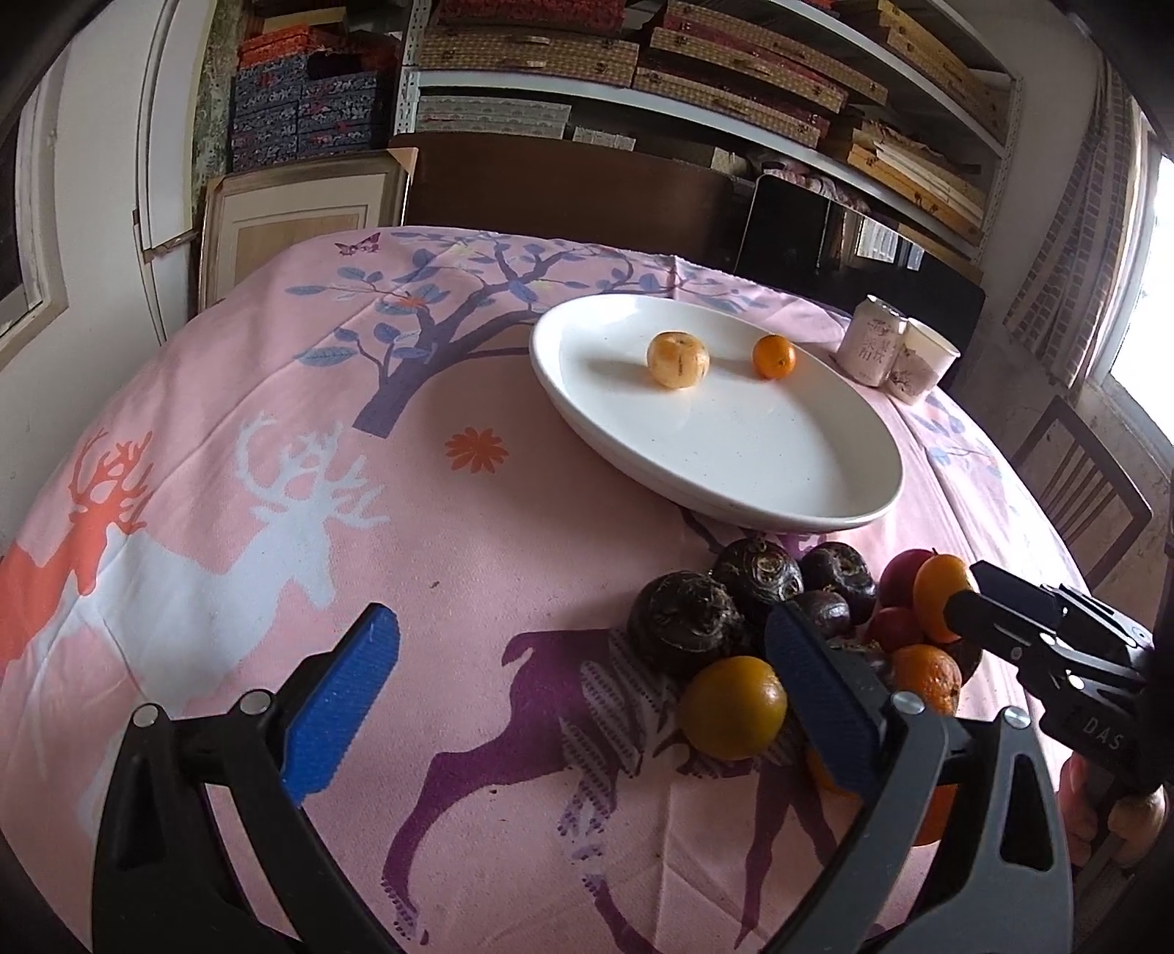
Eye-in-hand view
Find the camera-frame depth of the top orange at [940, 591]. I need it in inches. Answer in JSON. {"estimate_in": 5.7}
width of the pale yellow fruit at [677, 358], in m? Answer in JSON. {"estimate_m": 0.042}
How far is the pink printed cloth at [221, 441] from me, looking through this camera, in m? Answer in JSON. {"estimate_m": 0.186}
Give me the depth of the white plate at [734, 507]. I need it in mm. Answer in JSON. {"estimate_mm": 177}
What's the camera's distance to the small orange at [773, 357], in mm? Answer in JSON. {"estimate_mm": 324}
